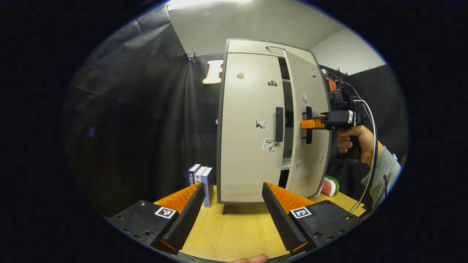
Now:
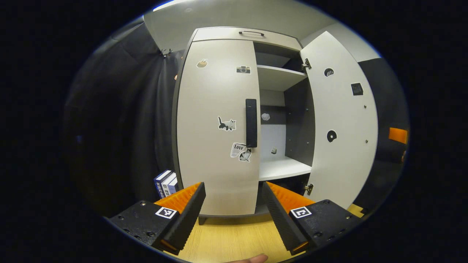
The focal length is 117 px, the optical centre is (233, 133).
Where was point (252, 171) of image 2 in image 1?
[277, 160]
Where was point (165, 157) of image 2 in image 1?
[190, 152]
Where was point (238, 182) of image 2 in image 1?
[266, 169]
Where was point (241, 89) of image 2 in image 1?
[271, 99]
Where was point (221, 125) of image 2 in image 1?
[257, 125]
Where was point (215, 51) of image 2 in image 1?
[249, 65]
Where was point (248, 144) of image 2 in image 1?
[276, 140]
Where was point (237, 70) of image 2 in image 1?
[268, 83]
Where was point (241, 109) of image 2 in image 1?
[271, 113]
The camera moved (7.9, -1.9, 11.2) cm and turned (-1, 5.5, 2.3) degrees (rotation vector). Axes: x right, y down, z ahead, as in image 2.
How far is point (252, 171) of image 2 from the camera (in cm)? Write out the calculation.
Same point in image 1: (277, 160)
Lens distortion: too large to triangulate
Depth ≈ 33.4 cm
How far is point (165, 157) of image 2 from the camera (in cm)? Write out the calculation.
Same point in image 1: (190, 152)
Lens distortion: too large to triangulate
Depth ≈ 71.7 cm
